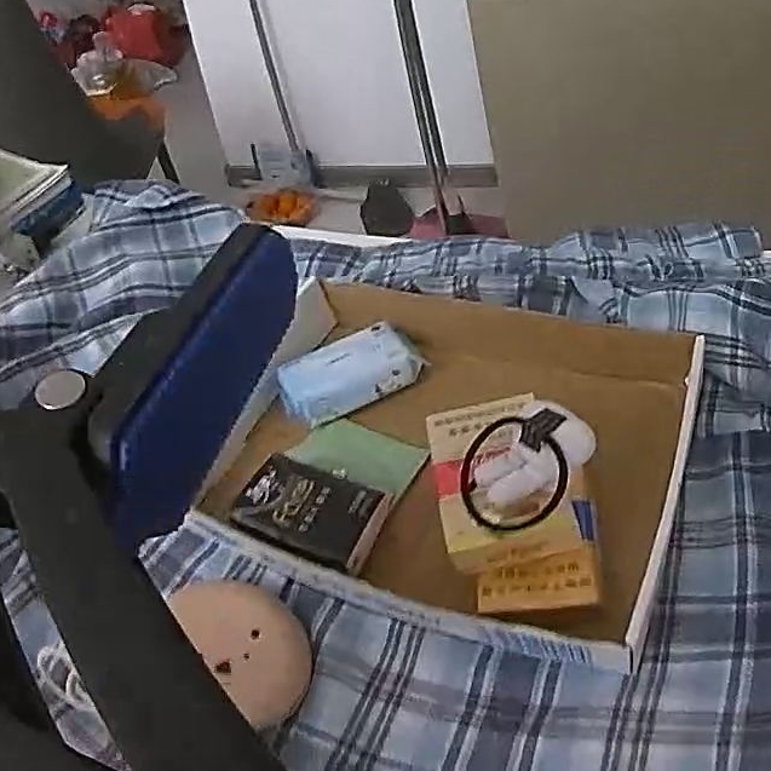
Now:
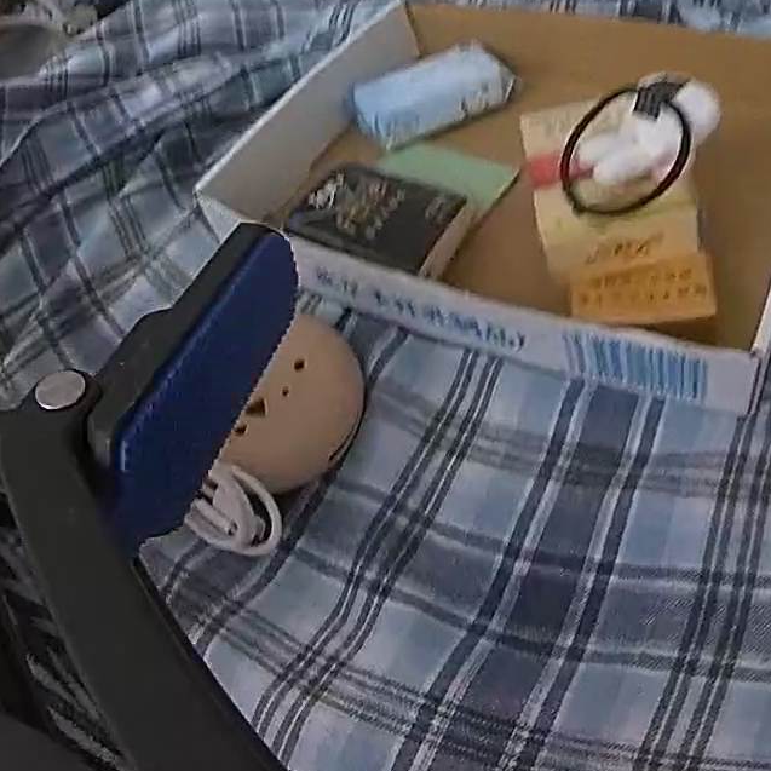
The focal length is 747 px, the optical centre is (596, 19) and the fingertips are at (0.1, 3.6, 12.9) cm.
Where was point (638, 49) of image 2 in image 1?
[533, 338]
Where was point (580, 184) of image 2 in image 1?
[477, 498]
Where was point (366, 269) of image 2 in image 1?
[301, 564]
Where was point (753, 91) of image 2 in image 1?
[637, 381]
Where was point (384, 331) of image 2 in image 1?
[323, 600]
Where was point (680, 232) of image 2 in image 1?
[565, 537]
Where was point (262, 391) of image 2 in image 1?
[226, 654]
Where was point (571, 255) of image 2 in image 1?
[474, 557]
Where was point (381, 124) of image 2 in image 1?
[305, 406]
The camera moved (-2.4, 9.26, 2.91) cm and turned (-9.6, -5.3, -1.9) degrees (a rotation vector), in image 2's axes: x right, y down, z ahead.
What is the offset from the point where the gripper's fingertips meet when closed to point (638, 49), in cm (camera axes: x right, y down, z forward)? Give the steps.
Same point in image 1: (533, 338)
Lens distortion: too large to triangulate
Estimated depth ≈ 38.6 cm
Right of the camera = (x − centre x) × depth ÷ focal length = (638 − 596) × 38.6 ÷ 747 = 2.2 cm
Down from the camera = (y − centre y) × depth ÷ focal length = (49 − 19) × 38.6 ÷ 747 = 1.6 cm
From the fingertips = (right, down, depth) − fingertips = (2.2, 1.6, 38.6) − (0.1, 3.6, 12.9) = (2.1, -2.0, 25.7) cm
Would closing now pinch that exact spot? no
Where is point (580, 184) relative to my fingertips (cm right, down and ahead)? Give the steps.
Same point in image 1: (477, 498)
Lens distortion: too large to triangulate
Estimated depth ≈ 27.6 cm
Right of the camera = (x − centre x) × depth ÷ focal length = (580 − 596) × 27.6 ÷ 747 = -0.6 cm
Down from the camera = (y − centre y) × depth ÷ focal length = (184 − 19) × 27.6 ÷ 747 = 6.1 cm
From the fingertips = (right, down, depth) − fingertips = (-0.6, 6.1, 27.6) − (0.1, 3.6, 12.9) = (-0.7, 2.5, 14.7) cm
Would closing now pinch that exact spot? no
